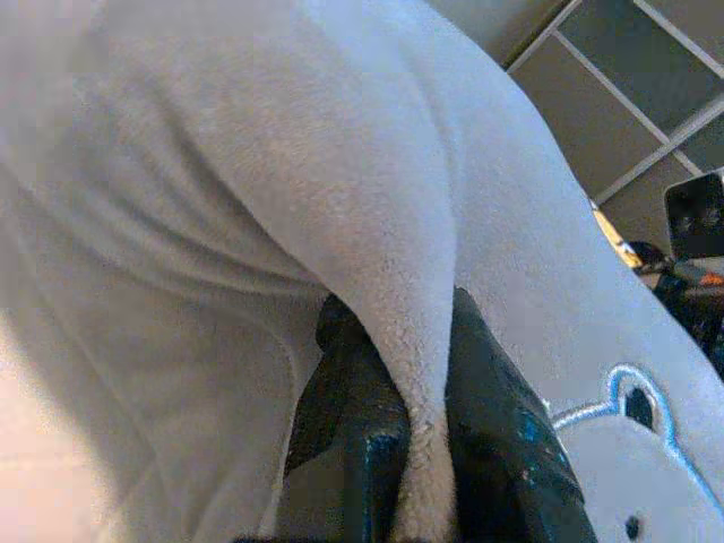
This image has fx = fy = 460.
The z-distance from the camera to pixel (520, 221) is 5 in.
The z-distance from the camera to pixel (453, 91) is 5 in.
The z-distance from the camera to pixel (274, 215) is 3 in.
The z-distance from the camera to pixel (369, 163) is 3 in.
The z-distance from the camera to pixel (267, 324) is 4 in.
The z-distance from the camera to pixel (207, 59) is 3 in.
Judging by eye, pixel (239, 85) is 3 in from the camera.
